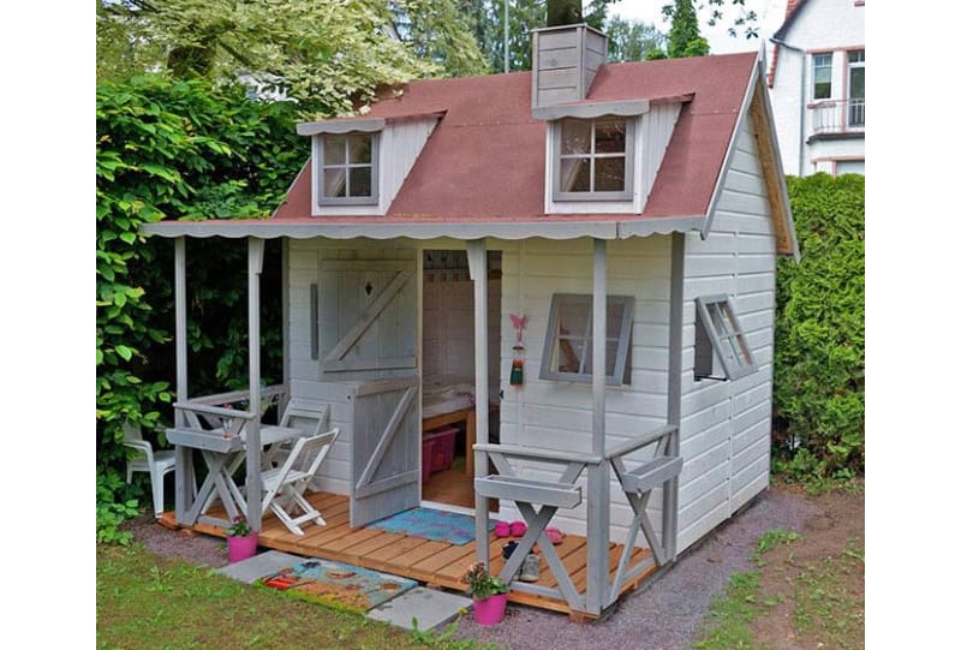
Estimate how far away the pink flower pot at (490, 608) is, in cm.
543.4
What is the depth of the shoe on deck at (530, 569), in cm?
576.2
